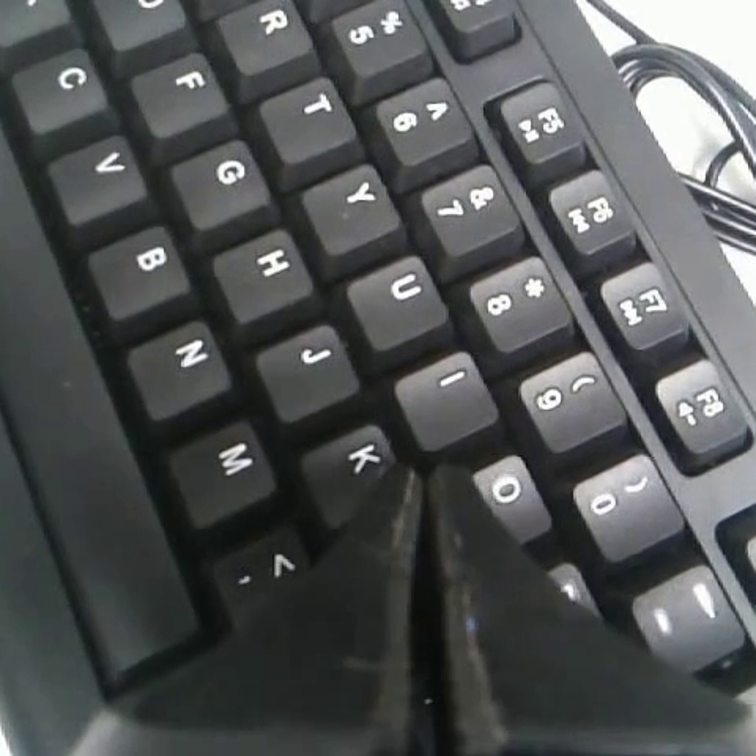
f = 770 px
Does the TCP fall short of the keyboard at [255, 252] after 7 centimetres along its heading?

No

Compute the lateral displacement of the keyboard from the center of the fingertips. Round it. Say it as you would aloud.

Three centimetres to the left

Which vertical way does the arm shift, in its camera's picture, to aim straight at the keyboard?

Up

